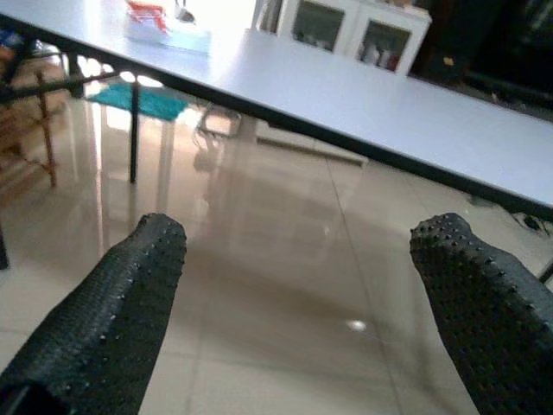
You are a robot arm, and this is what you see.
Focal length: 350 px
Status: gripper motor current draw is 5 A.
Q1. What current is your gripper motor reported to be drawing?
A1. 5 A

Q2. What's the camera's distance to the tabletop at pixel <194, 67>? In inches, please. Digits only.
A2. 21.8

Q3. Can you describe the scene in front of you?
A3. You are looking at an indoor room with a shiny tiled floor, seen from about the height of a pale table with a dark edge. There is a white cabinet with dark panes in the background and a teal mat on the floor. Two black, bumpy gripper fingers are open in the foreground.

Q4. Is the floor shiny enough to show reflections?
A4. Yes, it is.

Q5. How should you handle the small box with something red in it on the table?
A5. Grip it gently by its sides and keep it level so nothing inside spills out.

